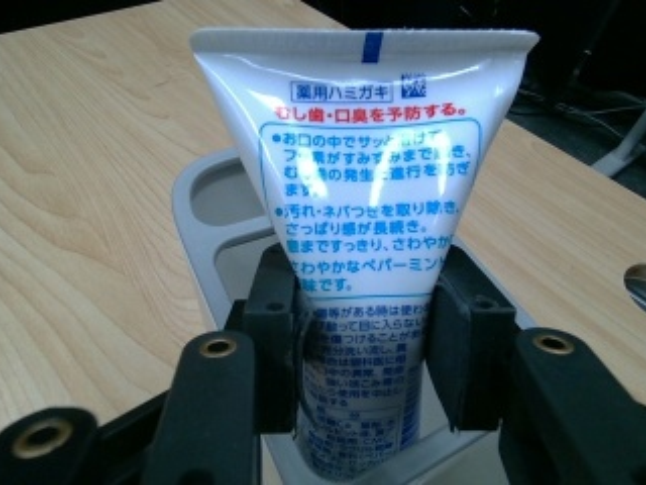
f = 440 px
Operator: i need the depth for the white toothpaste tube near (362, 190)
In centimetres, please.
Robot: ~7.8cm.
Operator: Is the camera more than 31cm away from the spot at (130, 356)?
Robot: No.
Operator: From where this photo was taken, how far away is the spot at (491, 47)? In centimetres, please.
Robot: ~7.5cm.
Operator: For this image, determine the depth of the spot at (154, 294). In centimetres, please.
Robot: ~24.7cm.
